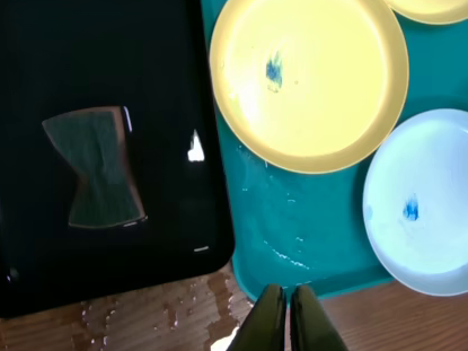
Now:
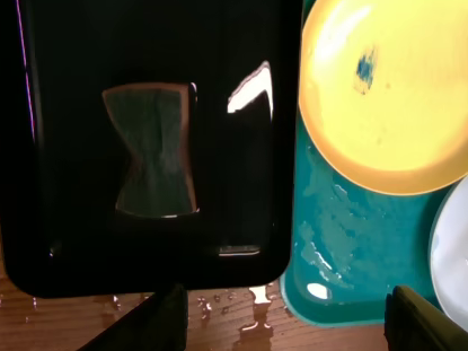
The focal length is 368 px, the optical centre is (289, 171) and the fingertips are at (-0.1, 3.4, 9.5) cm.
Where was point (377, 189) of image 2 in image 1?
[305, 170]
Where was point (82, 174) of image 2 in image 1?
[34, 199]
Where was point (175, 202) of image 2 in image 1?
[122, 210]
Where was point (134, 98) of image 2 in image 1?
[71, 122]
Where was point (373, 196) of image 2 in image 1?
[306, 181]
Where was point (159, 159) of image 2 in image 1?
[102, 173]
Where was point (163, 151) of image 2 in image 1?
[104, 165]
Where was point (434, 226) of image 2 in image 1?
[365, 198]
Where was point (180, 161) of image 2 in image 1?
[122, 172]
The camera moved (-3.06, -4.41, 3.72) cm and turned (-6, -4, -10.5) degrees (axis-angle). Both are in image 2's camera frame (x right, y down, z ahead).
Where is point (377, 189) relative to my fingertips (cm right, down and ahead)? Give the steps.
In image 1: (305, 170)
Lens distortion: small
Corrected for the turn = (305, 170) rotated by (6, 4, 10.5) degrees = (334, 137)
Shift in y = 137 - 189 = -52 px
Pixels from centre = 137 - 171 = -34 px
Depth = (focal length * move down - pixels from centre * move ahead) / shift = (368 * (-4.41) - (-34) * 3.72) / (-52) = (-1622.88 - (-126.48)) / (-52) = -1496.4 / (-52) = 28.8 cm
Right of the camera = (x - centre x) * depth / focal length = (377 - 289) * 28.8 / 368 = 6.9 cm
Down from the camera = (y - centre y) * depth / focal length = (189 - 171) * 28.8 / 368 = 1.4 cm
From the fingertips = (right, down, depth) - fingertips = (6.9, 1.4, 28.8) - (-0.1, 3.4, 9.5) = (7.0, -2.0, 19.3) cm
If I closed now, would that point be between the fingertips? no
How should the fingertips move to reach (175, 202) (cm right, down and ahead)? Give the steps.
In image 1: (122, 210)
Lens distortion: small
Corrected for the turn = (122, 210) rotated by (6, 4, 10.5) degrees = (151, 143)
Shift in y = 143 - 202 = -59 px
Pixels from centre = 143 - 171 = -28 px
Depth = (focal length * move down - pixels from centre * move ahead) / shift = (368 * (-4.41) - (-28) * 3.72) / (-59) = (-1622.88 - (-104.16)) / (-59) = -1518.72 / (-59) = 25.7 cm
Right of the camera = (x - centre x) * depth / focal length = (175 - 289) * 25.7 / 368 = -8.0 cm
Down from the camera = (y - centre y) * depth / focal length = (202 - 171) * 25.7 / 368 = 2.2 cm
From the fingertips = (right, down, depth) - fingertips = (-8.0, 2.2, 25.7) - (-0.1, 3.4, 9.5) = (-7.9, -1.2, 16.2) cm
If I closed now, would that point be between the fingertips? no
